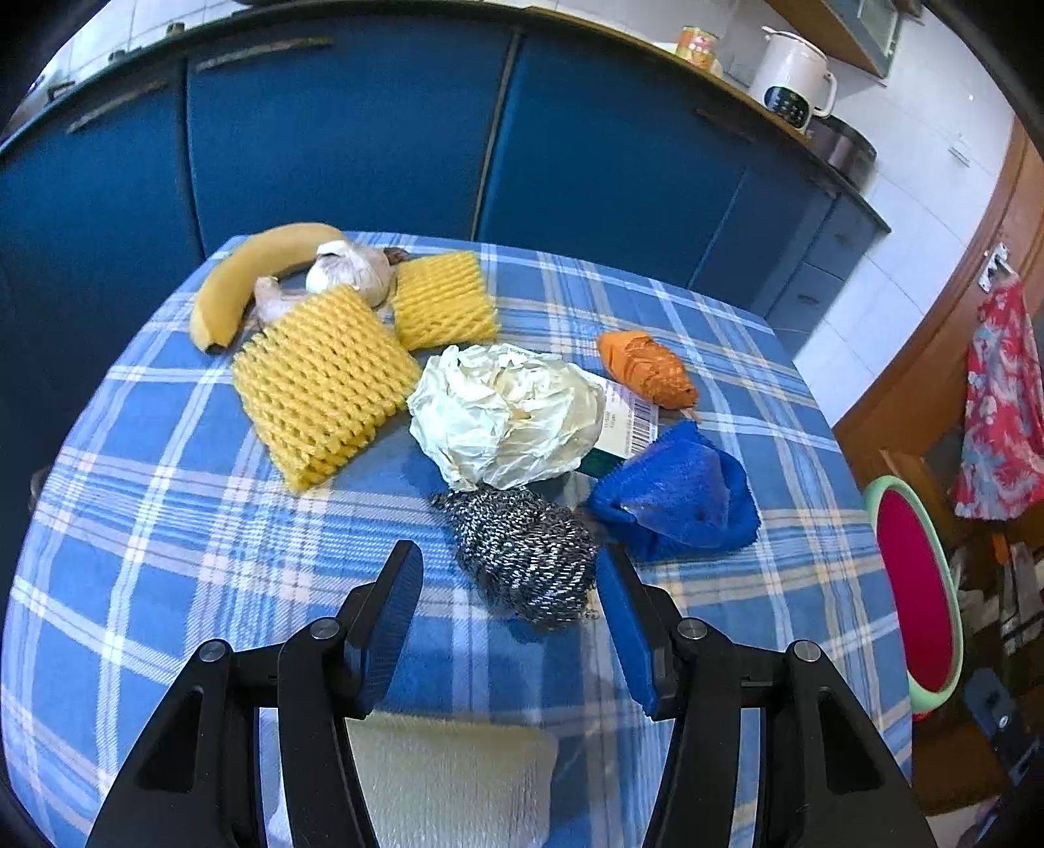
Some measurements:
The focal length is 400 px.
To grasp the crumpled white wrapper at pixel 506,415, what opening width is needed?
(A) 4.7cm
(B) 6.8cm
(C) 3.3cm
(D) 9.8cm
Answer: (B) 6.8cm
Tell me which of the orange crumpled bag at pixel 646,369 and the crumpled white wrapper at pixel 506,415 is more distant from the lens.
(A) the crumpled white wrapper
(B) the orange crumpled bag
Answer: (B) the orange crumpled bag
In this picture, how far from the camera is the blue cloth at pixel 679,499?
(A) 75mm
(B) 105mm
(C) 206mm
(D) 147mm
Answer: (D) 147mm
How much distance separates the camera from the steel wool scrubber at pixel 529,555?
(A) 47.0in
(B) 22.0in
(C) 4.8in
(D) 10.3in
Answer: (C) 4.8in
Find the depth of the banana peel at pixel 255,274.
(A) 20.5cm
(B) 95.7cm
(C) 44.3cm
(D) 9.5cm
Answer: (A) 20.5cm
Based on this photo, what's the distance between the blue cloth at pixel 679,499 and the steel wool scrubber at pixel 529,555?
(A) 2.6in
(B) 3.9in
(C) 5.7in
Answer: (A) 2.6in
